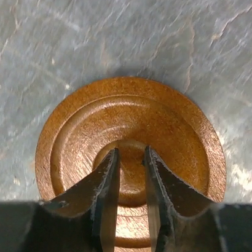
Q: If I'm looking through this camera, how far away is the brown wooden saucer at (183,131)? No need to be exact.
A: The brown wooden saucer at (183,131) sits 15 cm from the camera.
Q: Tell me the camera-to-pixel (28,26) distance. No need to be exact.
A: The z-distance from the camera to pixel (28,26) is 16 cm.
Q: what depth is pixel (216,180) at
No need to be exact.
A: From where the picture was taken, pixel (216,180) is about 15 cm away.
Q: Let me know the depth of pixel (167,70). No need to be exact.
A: Pixel (167,70) has a depth from the camera of 15 cm.
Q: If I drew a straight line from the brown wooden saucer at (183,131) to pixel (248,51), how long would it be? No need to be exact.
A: The distance of the brown wooden saucer at (183,131) from pixel (248,51) is about 5 cm.
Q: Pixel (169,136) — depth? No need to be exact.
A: Seen from the camera, pixel (169,136) lies at a depth of 15 cm.
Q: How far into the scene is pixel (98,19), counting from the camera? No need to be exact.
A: The camera sees pixel (98,19) at a depth of 15 cm.
